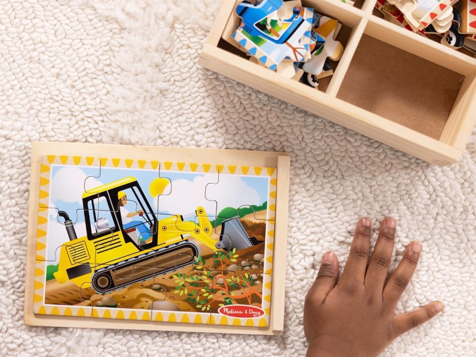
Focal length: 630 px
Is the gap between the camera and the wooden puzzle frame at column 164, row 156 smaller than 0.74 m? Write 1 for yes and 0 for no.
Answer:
1
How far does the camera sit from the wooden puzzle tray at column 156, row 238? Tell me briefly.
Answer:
It's roughly 0.502 m from the lens.
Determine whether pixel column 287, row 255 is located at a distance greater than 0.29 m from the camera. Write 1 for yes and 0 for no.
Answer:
1
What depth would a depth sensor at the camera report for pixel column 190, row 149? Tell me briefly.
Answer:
Pixel column 190, row 149 sits about 0.505 m away.
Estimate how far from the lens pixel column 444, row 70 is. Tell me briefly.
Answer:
0.488 m.
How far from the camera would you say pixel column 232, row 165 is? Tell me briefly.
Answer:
Its depth is about 0.504 m.
